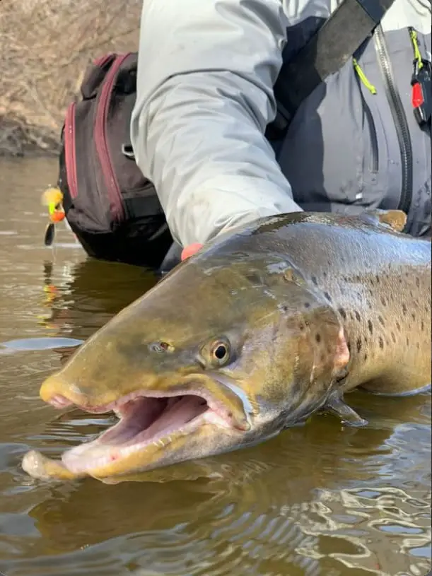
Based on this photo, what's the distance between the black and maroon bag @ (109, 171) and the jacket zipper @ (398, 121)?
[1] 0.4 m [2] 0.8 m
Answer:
[1] 0.4 m
